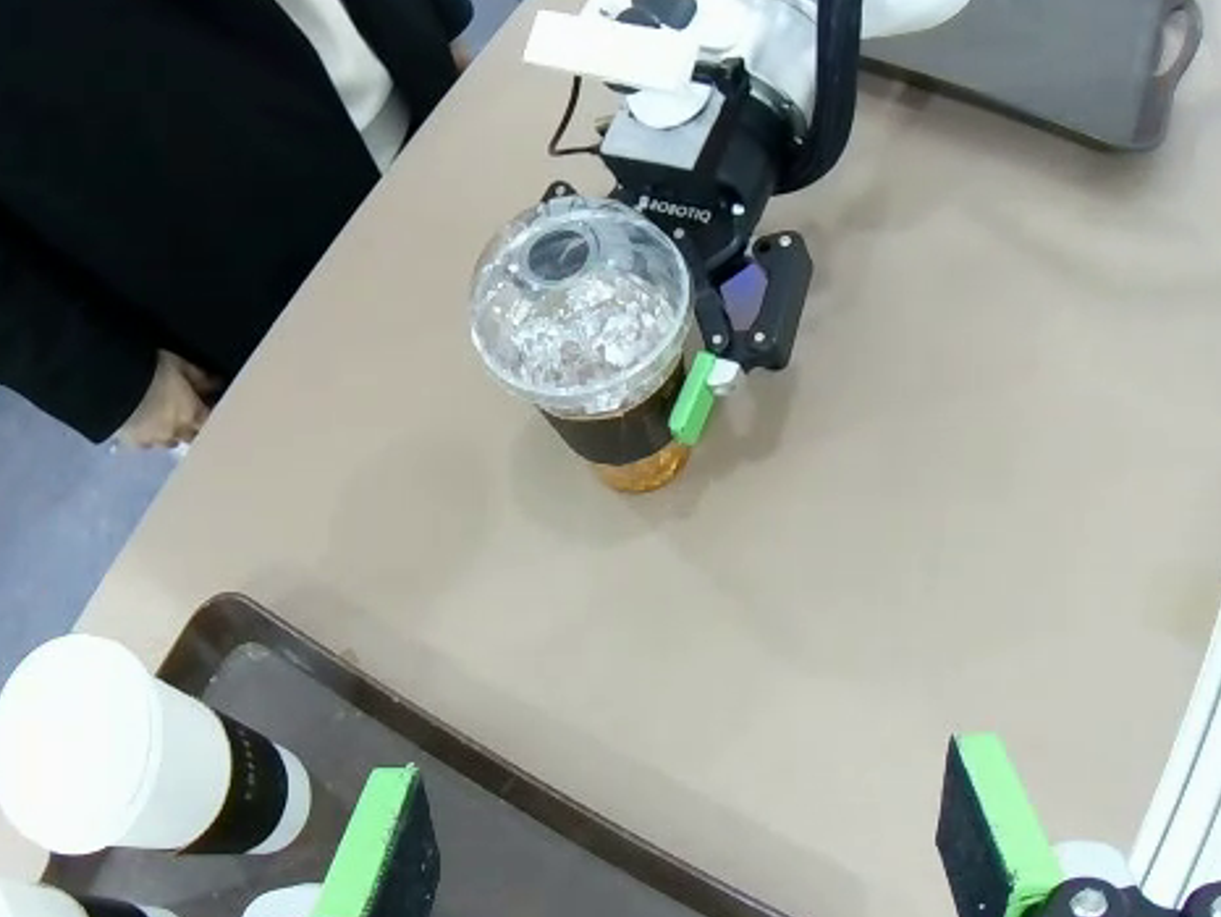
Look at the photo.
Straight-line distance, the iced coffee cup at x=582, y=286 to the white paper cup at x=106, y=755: 260 mm.
